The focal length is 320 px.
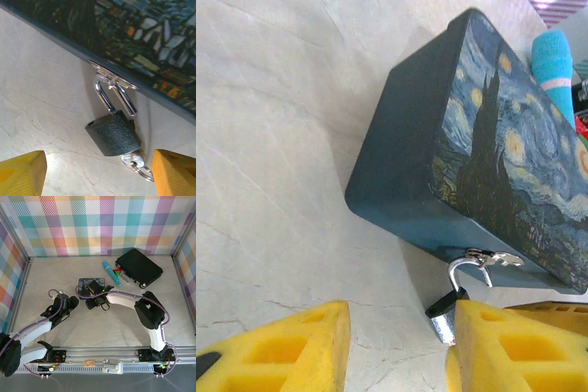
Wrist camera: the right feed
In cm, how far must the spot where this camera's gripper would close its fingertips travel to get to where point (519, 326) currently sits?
3.4

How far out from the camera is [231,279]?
0.152 m

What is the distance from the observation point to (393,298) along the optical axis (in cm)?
20.9

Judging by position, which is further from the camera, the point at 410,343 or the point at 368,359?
the point at 410,343

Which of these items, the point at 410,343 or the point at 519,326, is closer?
the point at 519,326

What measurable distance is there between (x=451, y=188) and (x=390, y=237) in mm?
81

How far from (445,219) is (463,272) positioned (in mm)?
113

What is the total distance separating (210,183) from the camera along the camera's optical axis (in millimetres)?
154

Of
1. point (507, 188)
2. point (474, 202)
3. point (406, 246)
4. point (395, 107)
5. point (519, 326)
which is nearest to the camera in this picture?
point (519, 326)

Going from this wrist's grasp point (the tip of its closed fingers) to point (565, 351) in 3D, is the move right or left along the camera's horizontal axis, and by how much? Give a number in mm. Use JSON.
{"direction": "right", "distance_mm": 31}

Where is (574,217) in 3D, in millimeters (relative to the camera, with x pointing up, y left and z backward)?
(-15, -132, -227)

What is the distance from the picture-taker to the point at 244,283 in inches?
6.12

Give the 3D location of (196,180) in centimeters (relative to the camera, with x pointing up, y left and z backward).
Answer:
(0.7, 9.1, -15.0)

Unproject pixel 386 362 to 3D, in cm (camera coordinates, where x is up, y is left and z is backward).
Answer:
(-10.3, 0.3, -19.8)

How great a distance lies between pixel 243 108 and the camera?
169 mm

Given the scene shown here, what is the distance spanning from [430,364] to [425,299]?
4.3 cm

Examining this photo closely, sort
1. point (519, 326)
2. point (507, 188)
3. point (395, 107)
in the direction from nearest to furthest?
1. point (519, 326)
2. point (507, 188)
3. point (395, 107)

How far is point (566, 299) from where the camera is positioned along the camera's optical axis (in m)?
0.361

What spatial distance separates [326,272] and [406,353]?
0.261ft

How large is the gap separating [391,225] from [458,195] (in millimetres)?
60

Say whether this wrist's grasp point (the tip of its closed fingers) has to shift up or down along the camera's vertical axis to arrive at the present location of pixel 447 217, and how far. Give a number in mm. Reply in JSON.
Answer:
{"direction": "up", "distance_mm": 25}

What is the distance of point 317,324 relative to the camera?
0.075 m

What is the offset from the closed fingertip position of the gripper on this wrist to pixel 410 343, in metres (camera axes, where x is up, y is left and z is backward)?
(-0.062, -0.009, -0.119)

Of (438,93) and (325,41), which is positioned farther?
(325,41)

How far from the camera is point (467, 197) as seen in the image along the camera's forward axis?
153mm

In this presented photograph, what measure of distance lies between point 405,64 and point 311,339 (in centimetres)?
19.2

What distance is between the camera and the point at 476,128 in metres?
0.167
